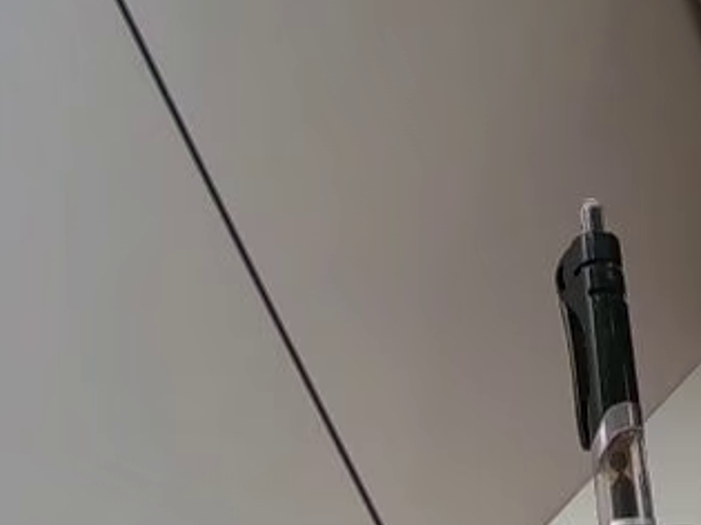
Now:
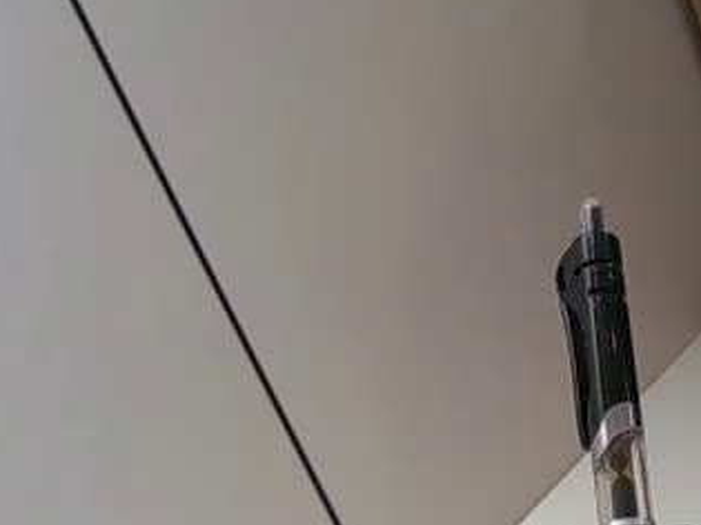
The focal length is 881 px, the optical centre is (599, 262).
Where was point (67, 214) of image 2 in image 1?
[122, 218]
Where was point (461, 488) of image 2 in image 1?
[491, 487]
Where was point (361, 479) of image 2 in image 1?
[396, 476]
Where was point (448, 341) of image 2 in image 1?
[477, 344]
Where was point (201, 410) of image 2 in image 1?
[246, 406]
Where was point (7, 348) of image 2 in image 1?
[68, 343]
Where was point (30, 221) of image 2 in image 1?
[88, 223]
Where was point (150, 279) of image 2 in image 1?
[198, 280]
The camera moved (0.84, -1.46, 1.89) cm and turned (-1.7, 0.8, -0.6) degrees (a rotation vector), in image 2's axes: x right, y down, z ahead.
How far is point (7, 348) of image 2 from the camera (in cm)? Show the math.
Same point in image 1: (68, 343)
Lens distortion: too large to triangulate
Depth by eye ≈ 38.8 cm
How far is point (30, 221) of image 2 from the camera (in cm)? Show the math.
Same point in image 1: (88, 223)
Lens distortion: too large to triangulate
Depth by eye ≈ 40.2 cm
